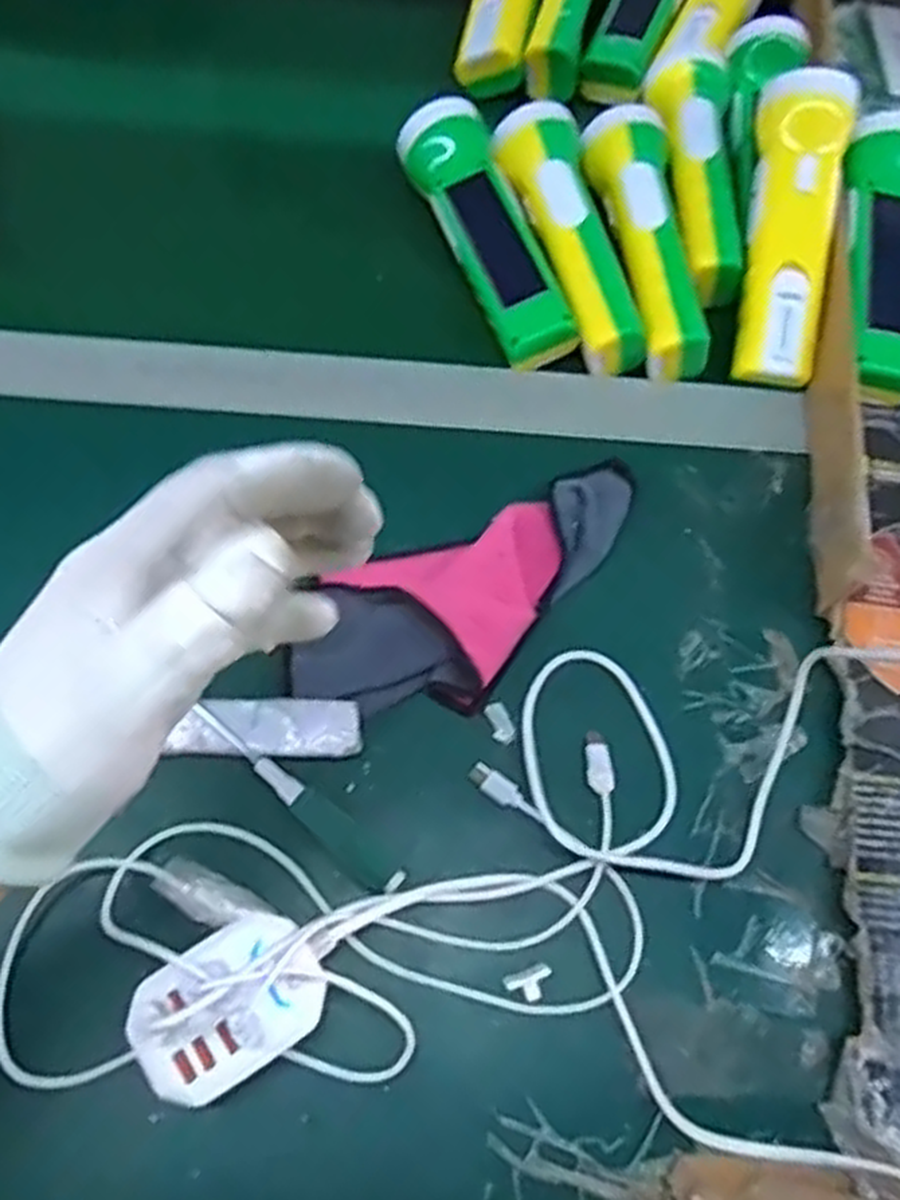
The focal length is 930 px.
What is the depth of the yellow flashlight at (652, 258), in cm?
53.9
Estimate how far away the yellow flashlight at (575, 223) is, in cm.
53.9
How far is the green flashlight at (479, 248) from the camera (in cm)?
53.1
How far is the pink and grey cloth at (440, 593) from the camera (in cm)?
45.2
